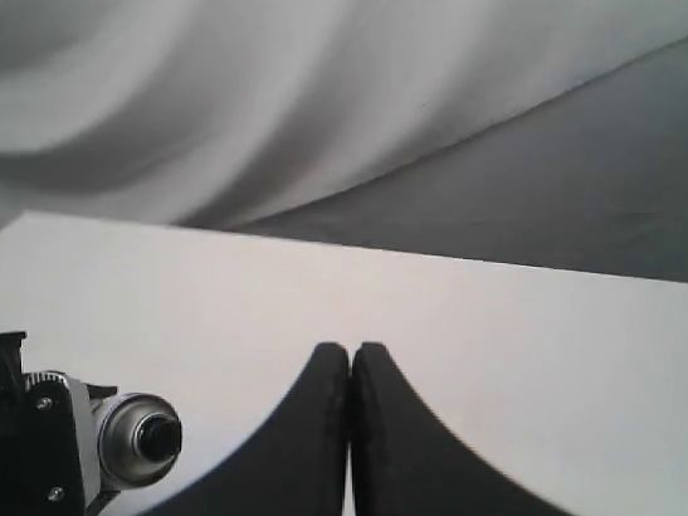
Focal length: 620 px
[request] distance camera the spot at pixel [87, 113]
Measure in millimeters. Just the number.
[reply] 1146
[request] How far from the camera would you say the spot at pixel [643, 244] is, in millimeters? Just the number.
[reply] 886
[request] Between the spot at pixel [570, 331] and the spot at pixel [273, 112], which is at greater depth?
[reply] spot at pixel [273, 112]
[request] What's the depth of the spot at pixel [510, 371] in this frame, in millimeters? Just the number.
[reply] 552
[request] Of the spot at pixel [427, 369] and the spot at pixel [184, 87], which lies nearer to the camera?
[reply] spot at pixel [427, 369]
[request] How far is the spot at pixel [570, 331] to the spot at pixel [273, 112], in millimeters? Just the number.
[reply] 591
